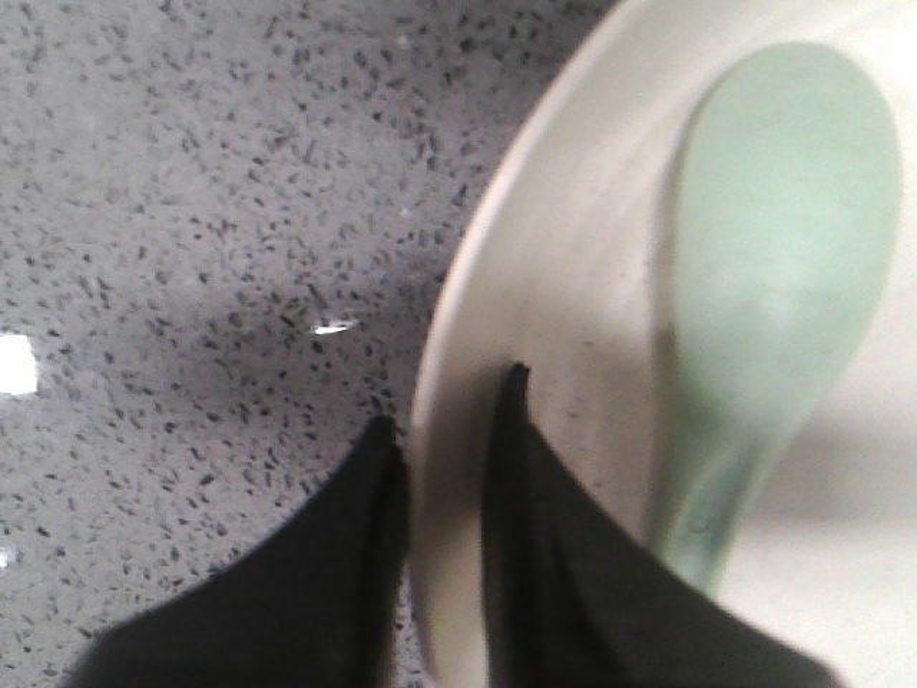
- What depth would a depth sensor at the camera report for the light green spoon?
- 126 mm.
